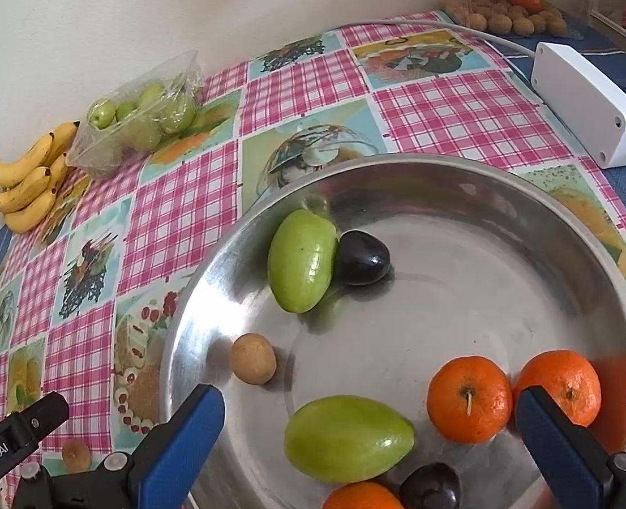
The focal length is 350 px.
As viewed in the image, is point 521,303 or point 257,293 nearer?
point 521,303

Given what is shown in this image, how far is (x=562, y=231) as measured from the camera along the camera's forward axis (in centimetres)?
13.4

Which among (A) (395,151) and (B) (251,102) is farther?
(B) (251,102)

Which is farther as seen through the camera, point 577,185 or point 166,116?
point 166,116

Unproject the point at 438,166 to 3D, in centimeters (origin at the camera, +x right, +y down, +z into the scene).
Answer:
(6.6, -4.9, 17.3)

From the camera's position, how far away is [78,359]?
240 mm

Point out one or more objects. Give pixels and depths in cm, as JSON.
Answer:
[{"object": "dark plum", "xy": [364, 258], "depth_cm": 17.3}, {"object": "cherry", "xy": [432, 492], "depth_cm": 10.6}, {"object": "small brown fruit", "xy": [253, 359], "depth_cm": 16.3}, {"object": "steel bowl", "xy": [488, 183], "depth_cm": 16.1}, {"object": "white box", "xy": [590, 104], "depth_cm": 16.4}]

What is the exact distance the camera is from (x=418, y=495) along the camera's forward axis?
0.11 m

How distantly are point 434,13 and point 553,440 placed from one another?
0.46 m

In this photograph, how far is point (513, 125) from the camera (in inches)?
8.37

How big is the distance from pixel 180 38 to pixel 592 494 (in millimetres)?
535

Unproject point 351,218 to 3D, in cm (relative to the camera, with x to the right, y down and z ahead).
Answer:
(2.2, -2.1, 20.1)

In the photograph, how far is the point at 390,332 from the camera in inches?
6.62

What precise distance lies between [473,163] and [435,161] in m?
0.02

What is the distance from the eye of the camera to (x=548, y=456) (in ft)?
0.21

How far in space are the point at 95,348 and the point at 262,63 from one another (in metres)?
0.36

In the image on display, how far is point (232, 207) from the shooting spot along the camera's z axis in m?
0.26

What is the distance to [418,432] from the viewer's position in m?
0.14
